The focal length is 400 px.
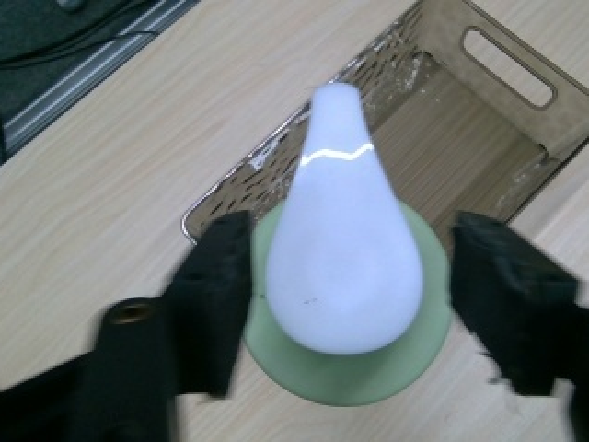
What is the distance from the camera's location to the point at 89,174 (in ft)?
1.22

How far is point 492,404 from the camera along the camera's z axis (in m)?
0.29

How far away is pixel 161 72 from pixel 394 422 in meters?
0.37

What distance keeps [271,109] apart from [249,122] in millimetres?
23

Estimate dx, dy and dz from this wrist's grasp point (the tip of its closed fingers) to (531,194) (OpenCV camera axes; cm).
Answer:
(14.0, -2.5, 14.2)

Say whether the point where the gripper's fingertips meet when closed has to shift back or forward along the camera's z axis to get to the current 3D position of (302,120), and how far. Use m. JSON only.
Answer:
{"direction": "forward", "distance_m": 0.179}

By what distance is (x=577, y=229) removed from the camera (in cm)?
31.2

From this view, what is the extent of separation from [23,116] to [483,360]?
1318 mm

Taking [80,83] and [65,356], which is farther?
[80,83]

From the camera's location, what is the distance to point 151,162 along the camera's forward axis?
368mm

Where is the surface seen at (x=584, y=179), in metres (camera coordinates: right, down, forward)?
(0.244, -0.035, 0.320)

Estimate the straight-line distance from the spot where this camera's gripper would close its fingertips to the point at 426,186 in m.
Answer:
0.24

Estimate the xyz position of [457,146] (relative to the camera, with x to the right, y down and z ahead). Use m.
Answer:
(0.142, -0.065, 0.338)

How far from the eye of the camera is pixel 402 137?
34.5 cm

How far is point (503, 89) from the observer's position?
31.7 cm

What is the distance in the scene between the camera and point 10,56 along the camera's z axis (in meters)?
1.22

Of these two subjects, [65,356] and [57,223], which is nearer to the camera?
[65,356]

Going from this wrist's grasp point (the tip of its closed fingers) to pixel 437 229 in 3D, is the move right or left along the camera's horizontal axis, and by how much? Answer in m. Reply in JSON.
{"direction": "right", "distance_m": 0.102}

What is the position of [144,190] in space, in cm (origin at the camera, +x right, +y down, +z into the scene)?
(-13.2, -2.7, 36.3)

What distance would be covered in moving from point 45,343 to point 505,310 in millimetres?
374

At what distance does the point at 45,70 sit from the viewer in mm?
1194

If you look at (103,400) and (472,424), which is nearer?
(103,400)

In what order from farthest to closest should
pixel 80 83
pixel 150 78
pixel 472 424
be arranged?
pixel 80 83
pixel 150 78
pixel 472 424

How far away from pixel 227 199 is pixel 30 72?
4.011ft

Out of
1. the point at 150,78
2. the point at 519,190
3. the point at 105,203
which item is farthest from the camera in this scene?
the point at 150,78

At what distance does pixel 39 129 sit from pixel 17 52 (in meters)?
0.27

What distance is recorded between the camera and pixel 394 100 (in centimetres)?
35.3
